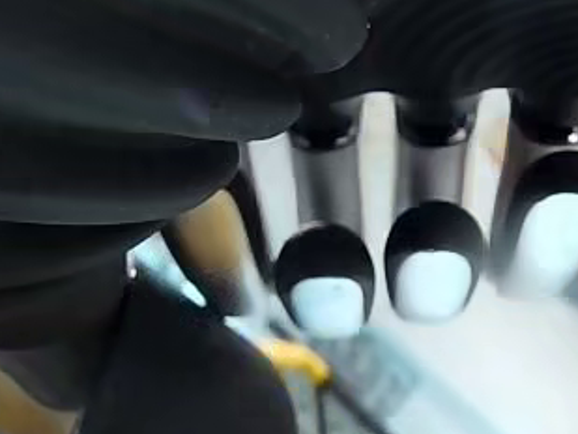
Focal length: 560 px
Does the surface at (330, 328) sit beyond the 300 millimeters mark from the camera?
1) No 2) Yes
1
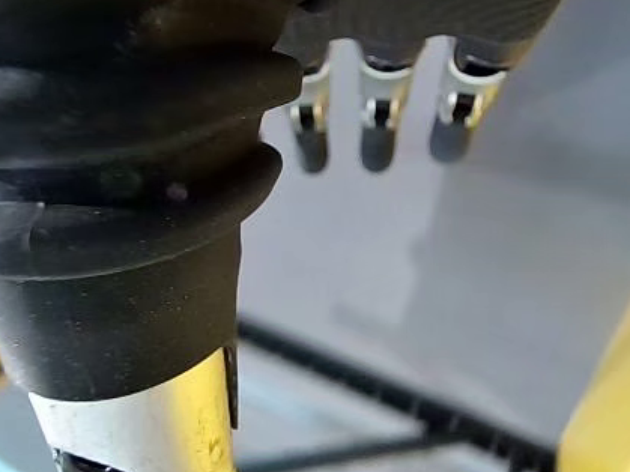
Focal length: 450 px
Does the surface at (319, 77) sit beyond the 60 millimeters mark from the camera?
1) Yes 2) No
1
